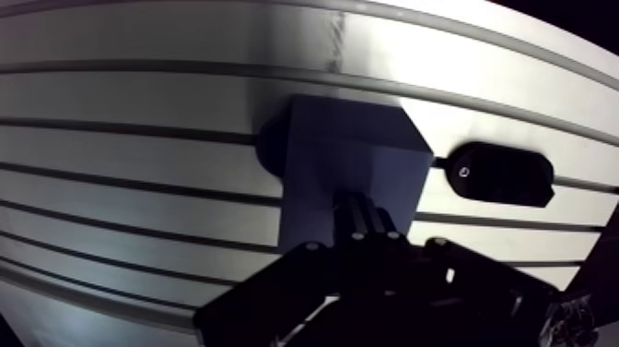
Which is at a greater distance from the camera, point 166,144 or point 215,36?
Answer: point 166,144
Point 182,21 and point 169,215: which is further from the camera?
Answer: point 169,215
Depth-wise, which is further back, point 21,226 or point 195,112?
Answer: point 21,226
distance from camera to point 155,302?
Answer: 0.349 m
